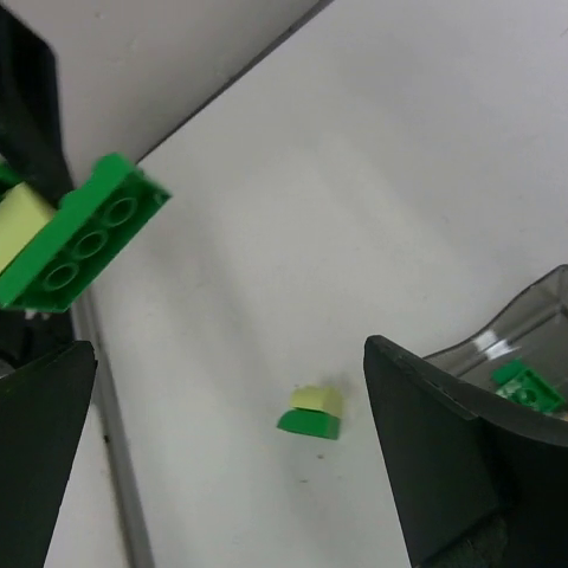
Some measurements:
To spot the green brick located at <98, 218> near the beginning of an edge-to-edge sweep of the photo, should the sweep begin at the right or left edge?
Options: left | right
left
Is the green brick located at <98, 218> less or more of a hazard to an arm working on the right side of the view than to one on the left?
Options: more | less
less
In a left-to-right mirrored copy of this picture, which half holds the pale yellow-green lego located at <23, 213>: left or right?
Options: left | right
right
